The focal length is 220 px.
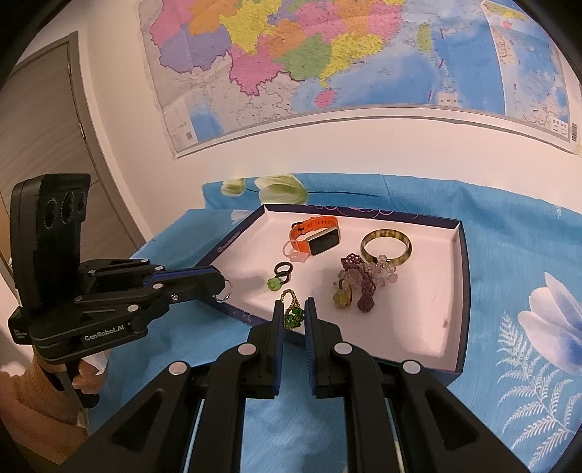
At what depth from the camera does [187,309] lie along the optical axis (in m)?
0.25

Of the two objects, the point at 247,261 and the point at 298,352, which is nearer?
the point at 298,352

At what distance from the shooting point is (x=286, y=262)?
27.1cm

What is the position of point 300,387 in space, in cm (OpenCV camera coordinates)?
(0.7, 10.7, 15.3)

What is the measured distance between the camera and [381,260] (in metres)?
0.22

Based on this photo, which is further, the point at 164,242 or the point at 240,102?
the point at 164,242

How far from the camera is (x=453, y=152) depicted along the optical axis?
0.23 meters

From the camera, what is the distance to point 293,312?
0.13 meters

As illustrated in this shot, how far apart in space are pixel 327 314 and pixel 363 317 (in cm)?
3.4

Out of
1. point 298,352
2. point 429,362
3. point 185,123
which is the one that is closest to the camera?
point 429,362

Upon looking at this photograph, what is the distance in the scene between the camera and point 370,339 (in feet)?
0.56

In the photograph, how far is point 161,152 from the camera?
1.987 ft

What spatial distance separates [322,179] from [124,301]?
0.34m

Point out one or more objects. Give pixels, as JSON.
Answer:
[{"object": "door", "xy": [40, 127]}]

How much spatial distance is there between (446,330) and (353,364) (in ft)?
0.46

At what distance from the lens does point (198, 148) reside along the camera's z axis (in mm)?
505

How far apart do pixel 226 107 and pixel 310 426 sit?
52.2 centimetres

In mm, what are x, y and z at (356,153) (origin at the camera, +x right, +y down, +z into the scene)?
(103, -156, 321)
